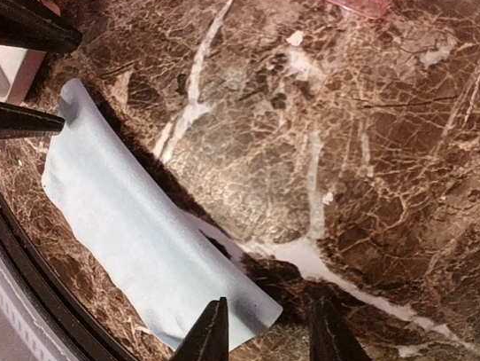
The side of the gripper that the light blue cloth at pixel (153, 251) is on is the left.
Ignoring sideways offset, the light blue cloth is ahead of the fingertips along the gripper's pointing direction by 2.8 cm.
According to the wrist camera, the light blue cloth sits relative to the claw's center line at 0.1 cm up.
